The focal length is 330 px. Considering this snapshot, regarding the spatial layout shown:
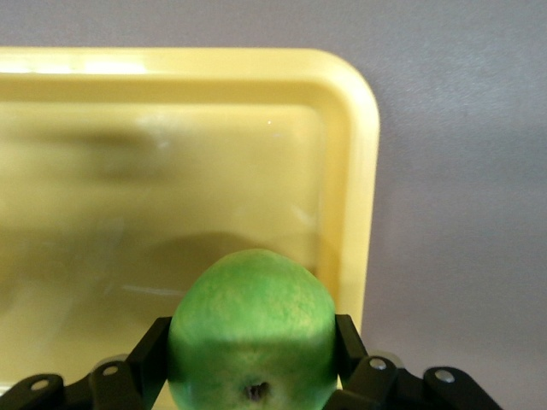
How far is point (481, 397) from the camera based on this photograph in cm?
9.1

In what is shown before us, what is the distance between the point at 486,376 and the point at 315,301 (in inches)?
6.78

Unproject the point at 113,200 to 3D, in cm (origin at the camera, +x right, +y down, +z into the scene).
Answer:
(-9.9, -0.4, 20.0)

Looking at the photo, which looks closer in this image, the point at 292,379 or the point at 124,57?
the point at 292,379

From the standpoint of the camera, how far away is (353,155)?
0.524 ft

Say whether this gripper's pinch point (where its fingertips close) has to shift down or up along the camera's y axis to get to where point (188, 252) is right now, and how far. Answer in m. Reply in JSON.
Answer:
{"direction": "up", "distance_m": 0.031}

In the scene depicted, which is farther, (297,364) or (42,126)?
(42,126)

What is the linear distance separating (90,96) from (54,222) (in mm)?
83

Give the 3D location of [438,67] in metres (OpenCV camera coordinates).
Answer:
(0.088, -0.074, 0.176)

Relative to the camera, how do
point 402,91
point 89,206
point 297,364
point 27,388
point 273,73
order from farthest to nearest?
point 89,206
point 402,91
point 273,73
point 297,364
point 27,388

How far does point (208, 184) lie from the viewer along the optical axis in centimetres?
19.5

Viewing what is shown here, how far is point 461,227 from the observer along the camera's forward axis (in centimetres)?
19.8

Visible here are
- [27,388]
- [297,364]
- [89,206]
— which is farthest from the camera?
[89,206]

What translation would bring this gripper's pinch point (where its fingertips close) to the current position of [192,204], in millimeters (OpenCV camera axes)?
(-39, -61, 35)

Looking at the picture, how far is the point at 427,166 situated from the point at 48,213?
231mm

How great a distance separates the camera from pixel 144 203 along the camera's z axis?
0.200 meters

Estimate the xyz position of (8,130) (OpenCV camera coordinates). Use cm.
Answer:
(-15.6, -4.4, 19.1)

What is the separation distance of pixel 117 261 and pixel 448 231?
8.16 inches

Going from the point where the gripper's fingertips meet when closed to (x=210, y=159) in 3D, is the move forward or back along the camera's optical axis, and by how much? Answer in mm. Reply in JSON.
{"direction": "forward", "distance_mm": 27}

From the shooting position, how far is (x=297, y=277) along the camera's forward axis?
0.146m

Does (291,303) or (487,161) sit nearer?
(291,303)

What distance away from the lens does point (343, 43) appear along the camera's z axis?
17.5cm

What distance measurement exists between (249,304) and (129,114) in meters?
0.130

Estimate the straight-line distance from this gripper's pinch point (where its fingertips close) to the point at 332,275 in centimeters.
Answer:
5.2

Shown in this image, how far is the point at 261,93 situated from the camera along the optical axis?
0.562ft

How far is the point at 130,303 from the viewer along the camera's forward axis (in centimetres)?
21.9

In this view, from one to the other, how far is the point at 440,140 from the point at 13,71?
0.222m
